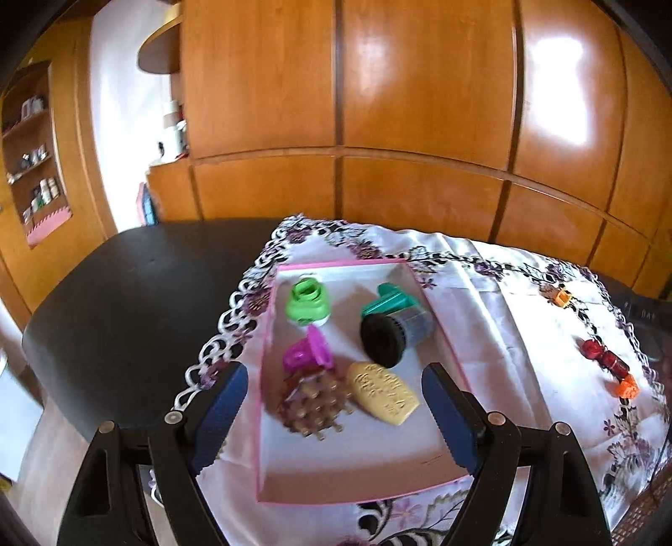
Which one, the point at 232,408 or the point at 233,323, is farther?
the point at 233,323

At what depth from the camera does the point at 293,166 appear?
0.518 meters

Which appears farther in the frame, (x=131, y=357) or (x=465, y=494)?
(x=131, y=357)

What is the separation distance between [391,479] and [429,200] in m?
0.524

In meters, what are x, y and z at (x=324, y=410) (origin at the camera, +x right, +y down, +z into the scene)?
(-0.008, 0.092, 0.189)

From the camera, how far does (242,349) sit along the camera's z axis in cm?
28.5

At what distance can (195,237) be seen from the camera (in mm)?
527

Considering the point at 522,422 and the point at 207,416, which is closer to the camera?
the point at 207,416

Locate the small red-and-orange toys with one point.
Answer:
(617, 364)

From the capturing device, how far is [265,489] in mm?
159

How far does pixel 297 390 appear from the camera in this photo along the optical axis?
0.608ft

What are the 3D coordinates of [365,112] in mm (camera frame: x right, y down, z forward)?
(62, -359, 419)

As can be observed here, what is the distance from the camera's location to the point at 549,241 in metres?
0.494

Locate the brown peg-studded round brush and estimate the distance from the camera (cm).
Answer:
[315, 405], 18.3 cm

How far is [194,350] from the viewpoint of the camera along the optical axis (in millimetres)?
281

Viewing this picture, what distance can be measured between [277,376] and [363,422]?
0.099m

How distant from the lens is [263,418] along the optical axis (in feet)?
0.702

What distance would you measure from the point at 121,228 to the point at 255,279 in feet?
5.662

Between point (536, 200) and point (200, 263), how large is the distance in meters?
0.750
